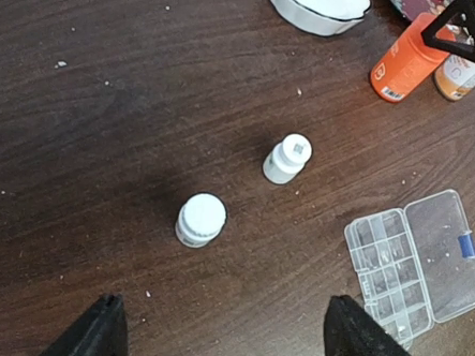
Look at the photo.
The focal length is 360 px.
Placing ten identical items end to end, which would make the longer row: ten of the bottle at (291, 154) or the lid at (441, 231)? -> the lid
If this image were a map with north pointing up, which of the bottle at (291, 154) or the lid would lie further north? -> the bottle
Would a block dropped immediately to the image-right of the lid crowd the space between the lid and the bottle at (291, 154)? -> no
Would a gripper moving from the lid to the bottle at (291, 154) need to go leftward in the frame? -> yes
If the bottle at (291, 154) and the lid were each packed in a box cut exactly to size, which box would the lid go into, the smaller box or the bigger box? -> the bigger box
